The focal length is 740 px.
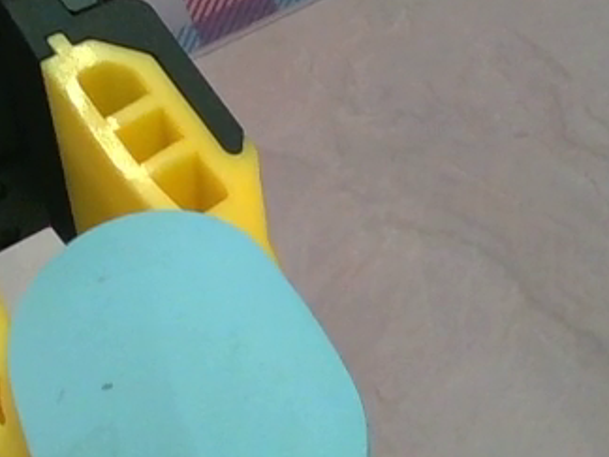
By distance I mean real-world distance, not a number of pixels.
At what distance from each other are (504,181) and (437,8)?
20.7 cm

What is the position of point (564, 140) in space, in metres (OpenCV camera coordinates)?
(0.174, -0.059, 0.511)

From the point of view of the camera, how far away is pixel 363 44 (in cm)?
63.1

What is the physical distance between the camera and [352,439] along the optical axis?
0.09 m

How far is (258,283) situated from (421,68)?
520mm

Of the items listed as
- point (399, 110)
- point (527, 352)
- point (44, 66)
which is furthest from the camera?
point (399, 110)

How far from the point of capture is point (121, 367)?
91mm

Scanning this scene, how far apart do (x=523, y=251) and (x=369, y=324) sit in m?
0.10

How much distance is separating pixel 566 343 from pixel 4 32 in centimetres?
36.0

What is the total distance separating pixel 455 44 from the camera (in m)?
0.60

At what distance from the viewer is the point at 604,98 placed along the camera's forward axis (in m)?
0.53

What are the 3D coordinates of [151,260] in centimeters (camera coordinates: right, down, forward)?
(-2.1, 0.4, 10.1)

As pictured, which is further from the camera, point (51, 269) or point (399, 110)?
point (399, 110)

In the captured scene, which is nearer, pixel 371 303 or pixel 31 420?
pixel 31 420

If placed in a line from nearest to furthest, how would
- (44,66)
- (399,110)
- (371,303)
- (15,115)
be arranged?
1. (44,66)
2. (15,115)
3. (371,303)
4. (399,110)

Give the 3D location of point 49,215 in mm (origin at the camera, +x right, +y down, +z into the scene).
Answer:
(-61, -3, 174)

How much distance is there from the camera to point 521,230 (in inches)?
18.62

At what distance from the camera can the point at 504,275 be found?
0.46m

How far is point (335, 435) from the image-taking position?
8.6 cm

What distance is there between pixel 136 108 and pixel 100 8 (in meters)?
0.02

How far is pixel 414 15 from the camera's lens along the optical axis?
2.091 feet

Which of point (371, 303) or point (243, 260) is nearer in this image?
point (243, 260)

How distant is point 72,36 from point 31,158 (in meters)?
0.04
